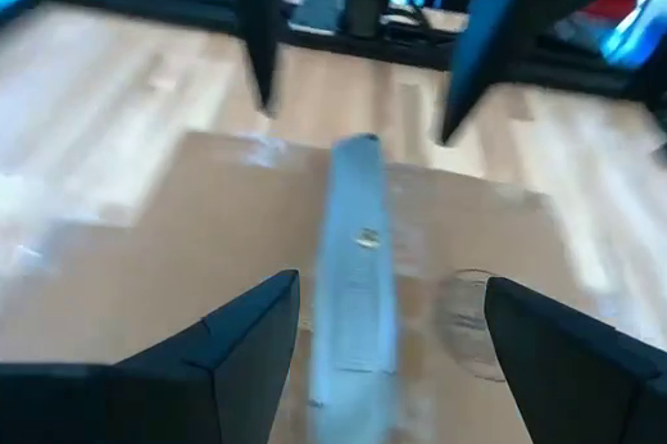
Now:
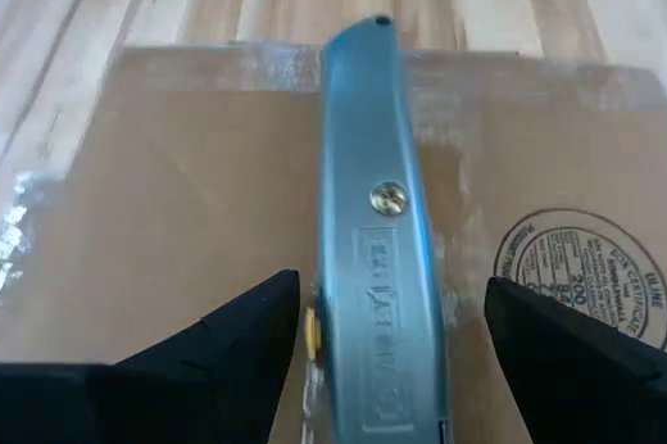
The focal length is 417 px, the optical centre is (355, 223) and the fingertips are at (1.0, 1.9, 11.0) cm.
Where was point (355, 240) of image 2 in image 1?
[342, 259]
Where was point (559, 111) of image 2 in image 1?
[485, 209]
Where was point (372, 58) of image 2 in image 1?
[365, 157]
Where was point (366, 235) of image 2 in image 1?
[350, 257]
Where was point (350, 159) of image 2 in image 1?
[349, 213]
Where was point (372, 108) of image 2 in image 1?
[365, 185]
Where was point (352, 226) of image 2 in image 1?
[341, 251]
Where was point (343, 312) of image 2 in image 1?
[329, 303]
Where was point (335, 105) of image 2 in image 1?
[338, 180]
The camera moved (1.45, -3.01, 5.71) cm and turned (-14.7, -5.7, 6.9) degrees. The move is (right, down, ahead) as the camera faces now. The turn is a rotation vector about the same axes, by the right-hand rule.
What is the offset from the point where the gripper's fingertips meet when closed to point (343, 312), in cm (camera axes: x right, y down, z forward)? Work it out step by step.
Match in image 1: (329, 303)
Lens distortion: small
Without the rotation = (329, 303) rotated by (14.7, 5.7, -6.9) degrees = (374, 195)
Shift in y = 195 − 312 = -117 px
Pixels from centre = 195 − 223 = -28 px
Depth = (focal length × move down − pixels from centre × move ahead) / shift = (417 × (-3.01) − (-28) × 5.71) / (-117) = (-1255.17 − (-159.88)) / (-117) = -1095.29 / (-117) = 9.4 cm
Right of the camera = (x − centre x) × depth / focal length = (343 − 355) × 9.4 / 417 = -0.3 cm
Down from the camera = (y − centre y) × depth / focal length = (312 − 223) × 9.4 / 417 = 2.0 cm
Offset = (right, down, depth) − fingertips = (-0.3, 2.0, 9.4) − (1.0, 1.9, 11.0) = (-1.3, 0.1, -1.6) cm
If I closed now, would that point be between the fingertips? yes
